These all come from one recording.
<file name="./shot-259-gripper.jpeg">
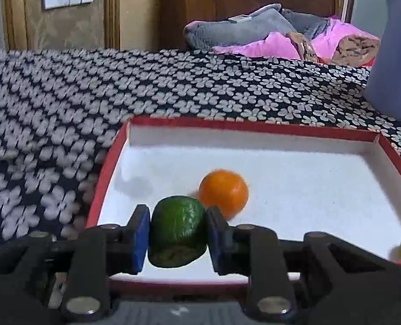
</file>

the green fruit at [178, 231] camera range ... 119mm.
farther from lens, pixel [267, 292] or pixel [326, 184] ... Pixel [326, 184].
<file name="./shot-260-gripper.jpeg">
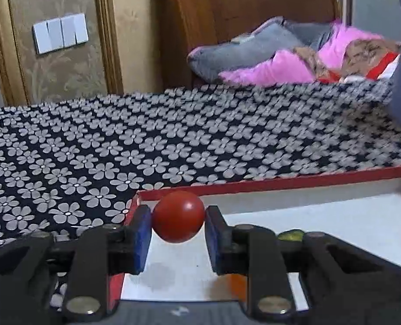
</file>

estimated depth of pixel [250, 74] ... 1022mm.
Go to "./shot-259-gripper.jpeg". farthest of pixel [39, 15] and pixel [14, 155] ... Pixel [39, 15].
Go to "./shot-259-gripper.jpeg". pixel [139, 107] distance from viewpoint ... 447mm.
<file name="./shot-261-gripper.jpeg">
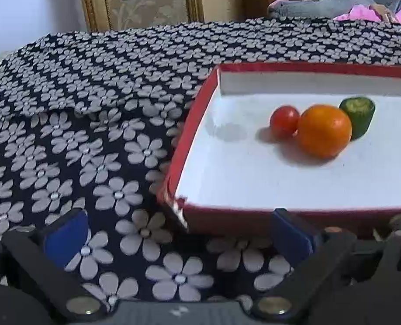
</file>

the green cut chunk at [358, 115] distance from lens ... 244mm.
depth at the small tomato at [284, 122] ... 260mm.
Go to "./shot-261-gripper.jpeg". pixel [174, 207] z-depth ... 181mm.
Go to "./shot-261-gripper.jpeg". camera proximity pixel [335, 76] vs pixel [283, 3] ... Pixel [335, 76].
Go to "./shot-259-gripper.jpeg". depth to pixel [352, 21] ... 3032mm.
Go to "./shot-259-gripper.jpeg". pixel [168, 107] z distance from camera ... 451mm.
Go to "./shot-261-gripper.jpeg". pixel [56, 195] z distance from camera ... 239mm.
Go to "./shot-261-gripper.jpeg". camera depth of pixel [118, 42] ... 561mm.
